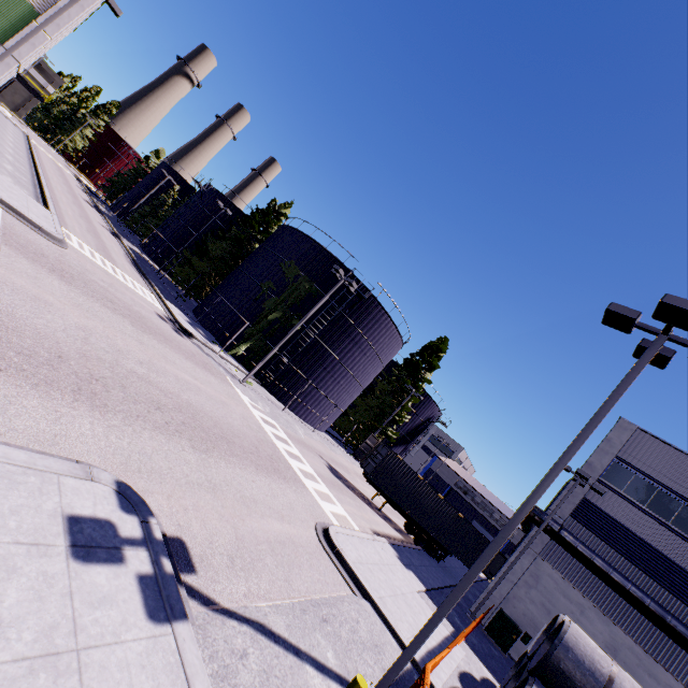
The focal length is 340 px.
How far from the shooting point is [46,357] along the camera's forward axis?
25.9 ft

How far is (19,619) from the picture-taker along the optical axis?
335 cm

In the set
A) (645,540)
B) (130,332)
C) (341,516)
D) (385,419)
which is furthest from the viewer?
(385,419)

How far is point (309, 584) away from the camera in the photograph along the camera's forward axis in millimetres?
8719

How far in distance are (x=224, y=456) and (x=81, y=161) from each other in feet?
315

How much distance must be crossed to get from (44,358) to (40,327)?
5.11 ft

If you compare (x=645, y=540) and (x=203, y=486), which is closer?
(x=203, y=486)

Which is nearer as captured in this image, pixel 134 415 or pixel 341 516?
pixel 134 415

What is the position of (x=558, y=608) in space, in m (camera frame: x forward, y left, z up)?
(18.78, -11.71, -14.47)

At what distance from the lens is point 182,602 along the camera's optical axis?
4.93m

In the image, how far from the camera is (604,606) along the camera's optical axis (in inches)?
714

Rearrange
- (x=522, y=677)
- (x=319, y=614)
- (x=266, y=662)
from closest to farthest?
1. (x=266, y=662)
2. (x=319, y=614)
3. (x=522, y=677)

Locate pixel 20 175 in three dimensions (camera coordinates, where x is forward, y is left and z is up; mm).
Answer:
(24000, 22538, 11738)

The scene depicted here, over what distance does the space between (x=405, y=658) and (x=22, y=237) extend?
1826 cm

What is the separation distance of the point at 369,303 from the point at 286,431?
1365 centimetres

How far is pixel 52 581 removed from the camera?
3.86 meters

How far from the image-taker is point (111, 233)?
3438cm

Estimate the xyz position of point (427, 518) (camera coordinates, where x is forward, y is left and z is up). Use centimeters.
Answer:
(2384, -577, -1211)

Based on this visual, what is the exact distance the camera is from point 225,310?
98.2 feet

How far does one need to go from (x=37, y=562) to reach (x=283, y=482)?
10.2m

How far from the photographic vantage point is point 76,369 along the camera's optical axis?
849cm

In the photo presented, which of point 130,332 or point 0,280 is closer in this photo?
point 0,280

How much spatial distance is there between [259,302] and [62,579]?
86.6ft
